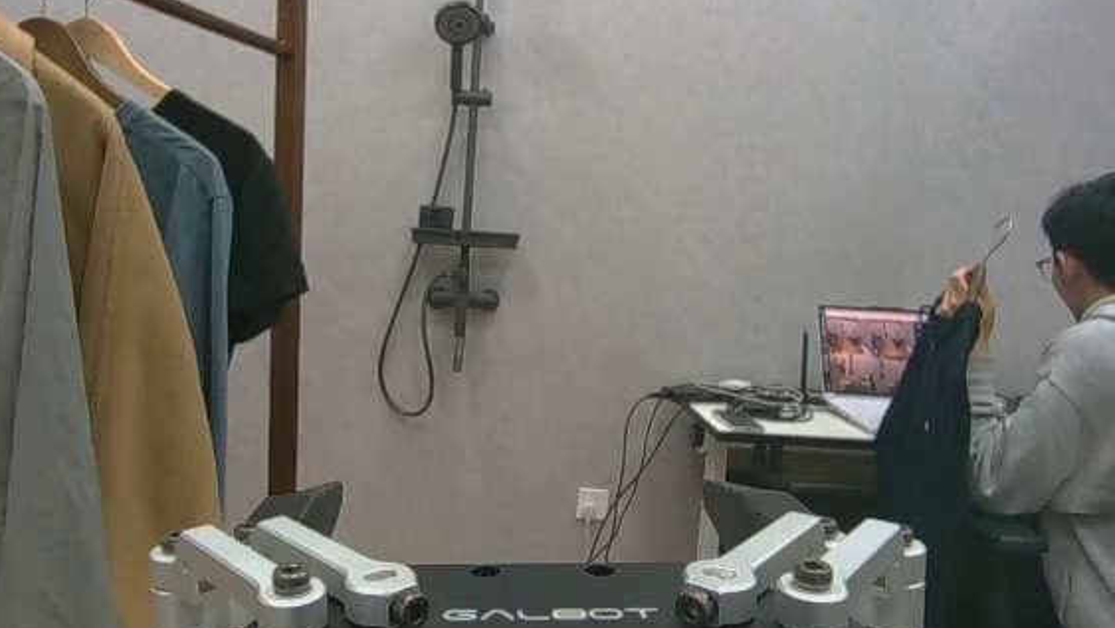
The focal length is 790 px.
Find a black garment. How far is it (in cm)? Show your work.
Location: (268, 272)
Opposite edges: (203, 106), (274, 320)
Apparent size = sqrt((274 - 203)**2 + (320 - 106)**2) = 225 px
Physical size ~ 25.8 cm
Depth = focal length * physical size / apparent size = 790 * 25.8 / 225 = 90.6 cm
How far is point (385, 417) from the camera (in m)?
2.177
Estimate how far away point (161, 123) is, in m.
0.844
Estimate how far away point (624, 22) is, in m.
2.062
